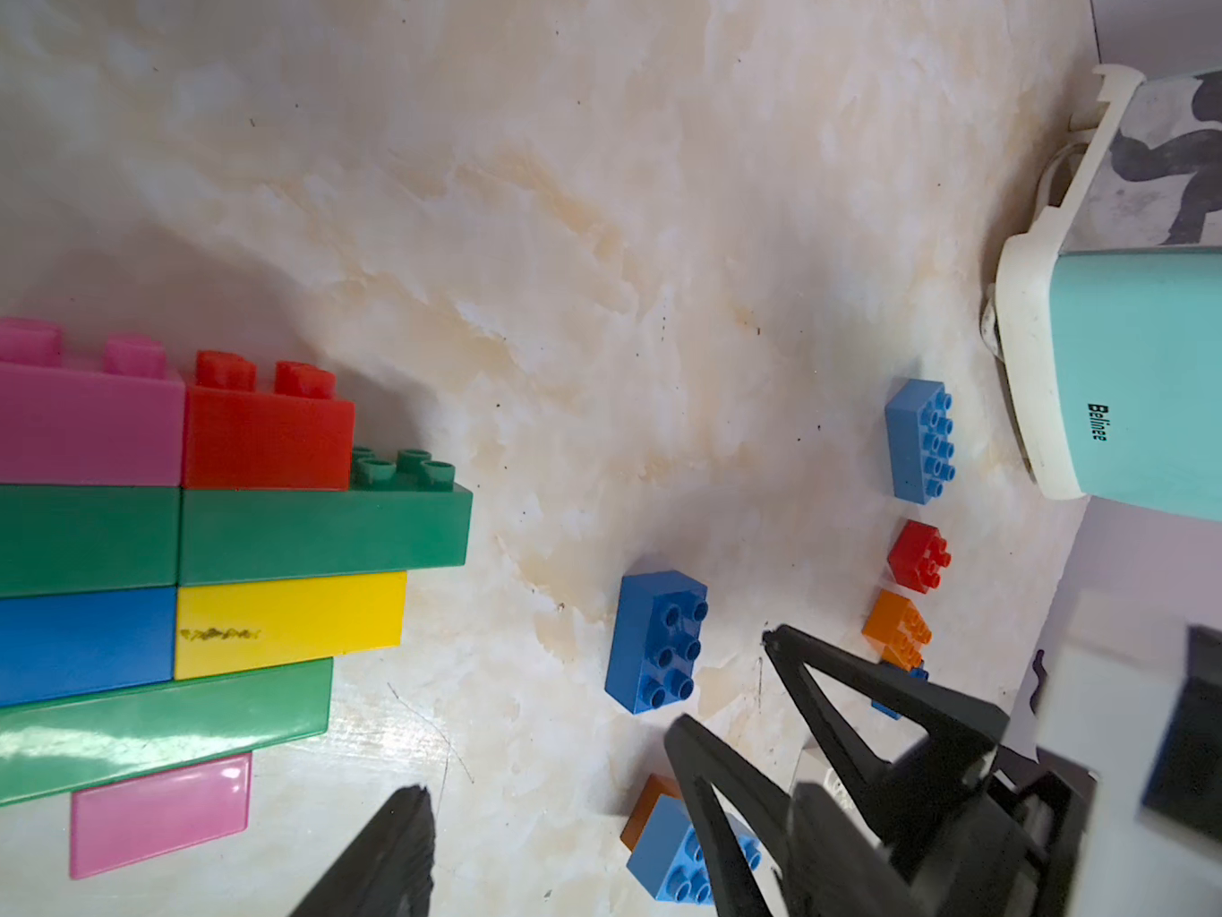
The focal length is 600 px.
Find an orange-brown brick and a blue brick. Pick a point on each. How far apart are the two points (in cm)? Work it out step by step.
Orange-brown brick: at (896, 630), depth ≈ 37.3 cm
Blue brick: at (663, 601), depth ≈ 23.2 cm
Difference in the image plane ≈ 16.5 cm
Depth difference = 37.3 - 23.2 = 14.1 cm
Total distance = sqrt(difference in the image plane^2 + depth difference^2) = sqrt(16.5^2 + 14.1^2) = 21.7 cm
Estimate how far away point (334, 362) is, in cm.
15.6
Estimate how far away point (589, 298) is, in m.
0.200
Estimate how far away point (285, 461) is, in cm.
12.8
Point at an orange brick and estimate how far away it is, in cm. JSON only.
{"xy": [634, 828], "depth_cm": 27.1}
